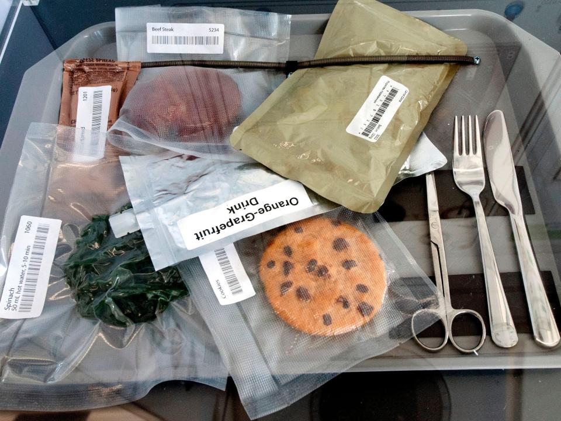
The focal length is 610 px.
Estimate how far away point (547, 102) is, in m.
0.549
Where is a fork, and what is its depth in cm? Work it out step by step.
Position in the image: (491, 270)
Opposite edges: (456, 116), (506, 347)
Size in the image = sqrt((506 - 456)**2 + (347 - 116)**2) = 236 px
Physical size ~ 18.7 cm
Distance from the camera = focal length * physical size / size in the image = 610 * 18.7 / 236 = 48.3 cm
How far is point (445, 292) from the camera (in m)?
0.466
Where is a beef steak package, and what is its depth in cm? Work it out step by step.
Position in the image: (195, 89)
Opposite edges: (113, 129), (288, 15)
Size in the image = sqrt((288 - 113)**2 + (129 - 15)**2) = 209 px
Physical size ~ 18.9 cm
Distance from the camera = focal length * physical size / size in the image = 610 * 18.9 / 209 = 55.2 cm
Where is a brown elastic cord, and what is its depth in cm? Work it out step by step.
Position in the image: (314, 62)
Opposite edges: (141, 64), (480, 59)
Size in the image = sqrt((480 - 141)**2 + (64 - 59)**2) = 339 px
Physical size ~ 30.7 cm
Distance from the camera = focal length * physical size / size in the image = 610 * 30.7 / 339 = 55.2 cm
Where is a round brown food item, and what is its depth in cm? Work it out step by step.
Position in the image: (323, 277)
Opposite edges: (263, 252), (381, 300)
Size in the image = sqrt((381 - 263)**2 + (300 - 252)**2) = 127 px
Physical size ~ 9.6 cm
Distance from the camera = focal length * physical size / size in the image = 610 * 9.6 / 127 = 46.1 cm
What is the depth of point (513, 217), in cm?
49.8
